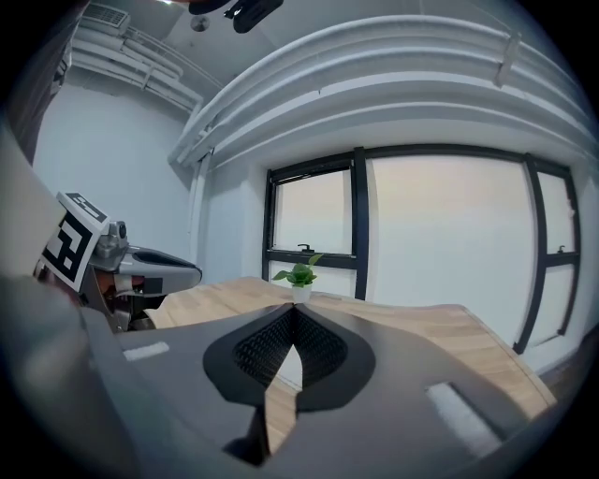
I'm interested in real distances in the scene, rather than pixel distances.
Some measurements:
[INFO] the spot at pixel column 226, row 169 ↔ the spot at pixel column 408, row 285 distance: 207.7 centimetres
[INFO] the spot at pixel column 288, row 145 to the spot at pixel column 271, row 137 dist: 25.7 centimetres
[INFO] lens-to-spot at pixel column 226, row 169 distance: 145.2 centimetres
[INFO] camera proximity the spot at pixel column 271, row 137 vs the spot at pixel column 408, row 285: the spot at pixel column 408, row 285
[INFO] farther object (the spot at pixel column 288, row 145 | the spot at pixel column 426, row 206): the spot at pixel column 288, row 145
[INFO] greater camera distance (the spot at pixel column 284, row 268, the spot at pixel column 389, row 235): the spot at pixel column 284, row 268
[INFO] distance the spot at pixel column 284, row 268 to the spot at pixel column 389, row 235: 94.9 centimetres
